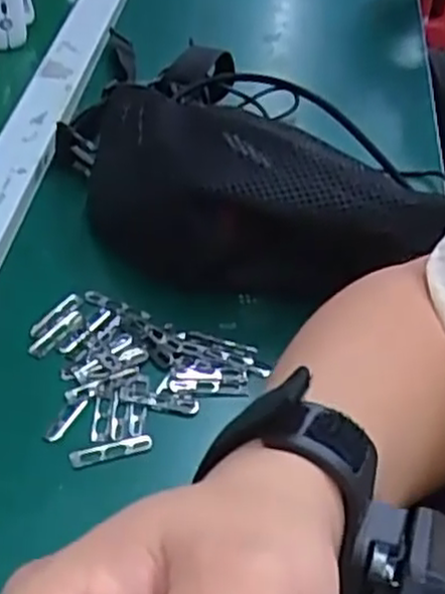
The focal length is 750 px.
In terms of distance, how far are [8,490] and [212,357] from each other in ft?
0.463

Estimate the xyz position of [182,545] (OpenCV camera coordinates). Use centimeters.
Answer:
(-0.8, 5.0, 14.7)

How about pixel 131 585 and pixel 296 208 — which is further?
pixel 296 208

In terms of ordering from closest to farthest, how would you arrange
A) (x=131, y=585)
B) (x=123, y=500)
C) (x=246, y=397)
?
1. (x=131, y=585)
2. (x=123, y=500)
3. (x=246, y=397)

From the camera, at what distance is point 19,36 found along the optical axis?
0.701 meters

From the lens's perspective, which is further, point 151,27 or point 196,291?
point 151,27

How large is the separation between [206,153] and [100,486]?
215mm

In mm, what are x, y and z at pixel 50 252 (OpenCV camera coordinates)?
(-112, -29, 487)

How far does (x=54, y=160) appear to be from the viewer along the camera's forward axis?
57.0 cm

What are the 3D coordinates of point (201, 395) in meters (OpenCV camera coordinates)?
(-0.012, 0.055, 0.415)

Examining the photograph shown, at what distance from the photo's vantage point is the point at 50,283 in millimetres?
466

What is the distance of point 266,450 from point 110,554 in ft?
0.222

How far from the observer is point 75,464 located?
1.222 feet

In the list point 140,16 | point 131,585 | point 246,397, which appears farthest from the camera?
point 140,16

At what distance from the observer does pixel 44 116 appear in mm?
622

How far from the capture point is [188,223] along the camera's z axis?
0.431 metres

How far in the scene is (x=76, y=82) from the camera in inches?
26.00

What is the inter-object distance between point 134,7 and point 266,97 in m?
0.420

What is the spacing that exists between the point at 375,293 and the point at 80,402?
0.545ft

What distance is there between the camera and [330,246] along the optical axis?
444 millimetres

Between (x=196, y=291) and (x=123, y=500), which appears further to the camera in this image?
(x=196, y=291)

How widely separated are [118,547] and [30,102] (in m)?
0.529

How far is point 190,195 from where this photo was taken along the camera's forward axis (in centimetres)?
43.4
